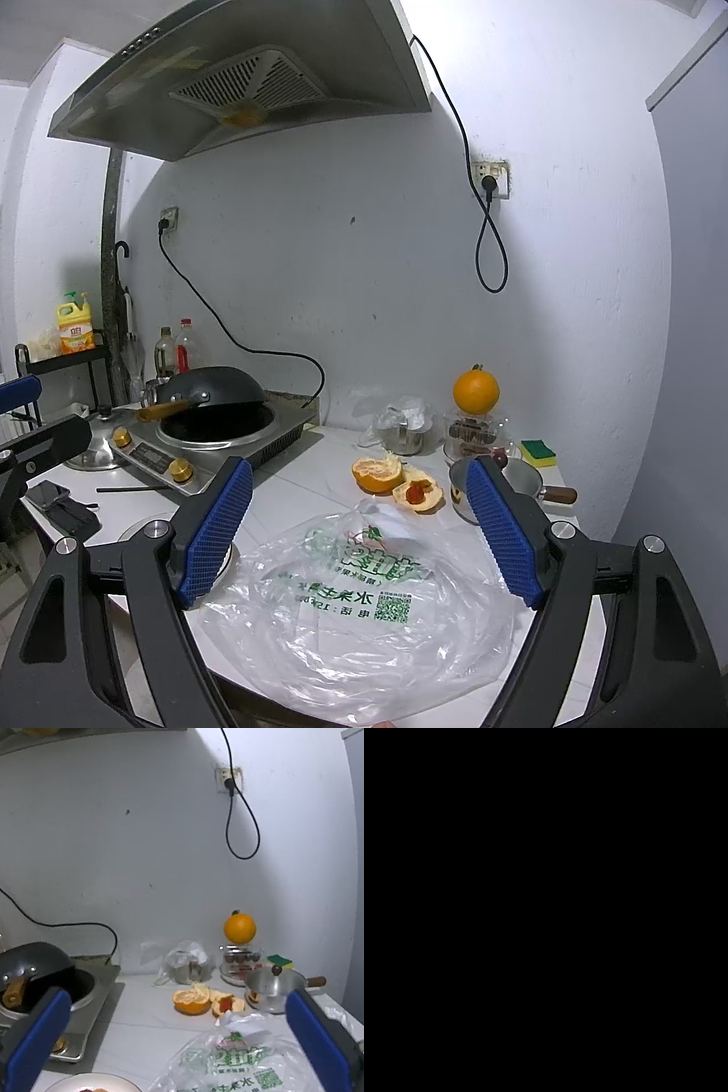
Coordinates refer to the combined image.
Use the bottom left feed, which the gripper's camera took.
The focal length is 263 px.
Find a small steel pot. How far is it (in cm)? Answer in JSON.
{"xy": [273, 988], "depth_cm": 59.9}
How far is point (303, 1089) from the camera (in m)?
0.344
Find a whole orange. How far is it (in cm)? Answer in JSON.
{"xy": [239, 928], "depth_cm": 71.7}
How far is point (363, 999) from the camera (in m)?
0.634
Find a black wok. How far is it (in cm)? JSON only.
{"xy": [29, 976], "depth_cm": 55.0}
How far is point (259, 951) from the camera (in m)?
0.741
